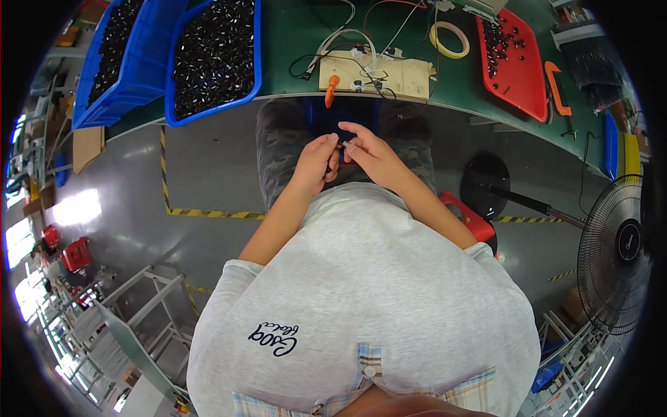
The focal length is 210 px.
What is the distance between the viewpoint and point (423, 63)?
30.3 cm

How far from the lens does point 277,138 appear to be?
52.9 cm

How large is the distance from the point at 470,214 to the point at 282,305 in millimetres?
864

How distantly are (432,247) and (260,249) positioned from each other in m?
0.30

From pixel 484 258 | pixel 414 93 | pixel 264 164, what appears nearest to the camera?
pixel 484 258

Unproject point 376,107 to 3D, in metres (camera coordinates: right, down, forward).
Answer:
(0.199, -0.464, 0.866)

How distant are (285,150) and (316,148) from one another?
0.528 feet

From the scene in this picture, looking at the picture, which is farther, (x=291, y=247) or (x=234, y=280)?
(x=291, y=247)

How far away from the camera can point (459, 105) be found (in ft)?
1.14

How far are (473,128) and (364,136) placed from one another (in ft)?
3.49

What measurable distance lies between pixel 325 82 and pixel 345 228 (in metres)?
0.26

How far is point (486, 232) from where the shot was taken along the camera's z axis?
66.7 centimetres

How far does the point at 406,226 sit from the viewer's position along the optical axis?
1.188 feet

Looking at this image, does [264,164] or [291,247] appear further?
[264,164]

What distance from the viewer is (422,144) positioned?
0.61 m

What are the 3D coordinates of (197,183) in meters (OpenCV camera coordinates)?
(-0.849, -0.172, 1.148)

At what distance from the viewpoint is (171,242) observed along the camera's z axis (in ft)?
4.20

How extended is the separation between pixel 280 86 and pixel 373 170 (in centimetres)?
23.6

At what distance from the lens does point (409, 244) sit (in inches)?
12.33

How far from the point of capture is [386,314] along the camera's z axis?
0.21 meters

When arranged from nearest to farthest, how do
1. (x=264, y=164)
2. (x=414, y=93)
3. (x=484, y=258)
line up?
(x=484, y=258), (x=414, y=93), (x=264, y=164)

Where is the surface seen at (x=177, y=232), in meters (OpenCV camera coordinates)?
(-1.121, 0.160, 1.251)

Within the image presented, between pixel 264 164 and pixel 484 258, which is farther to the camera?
pixel 264 164
